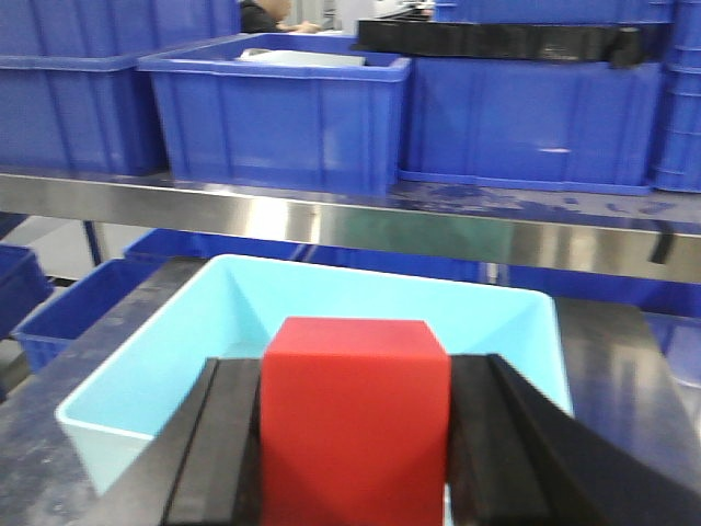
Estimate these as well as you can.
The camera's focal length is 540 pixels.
depth to the spot at (144, 461): 8.1 centimetres.
range to the pale blue bin at (154, 384): 44.1 centimetres.
line length the pale blue bin at (154, 384) to the red cube at (356, 374): 39.0 centimetres.
farther object (the spot at (338, 148) | the red cube at (356, 374)): The spot at (338, 148).
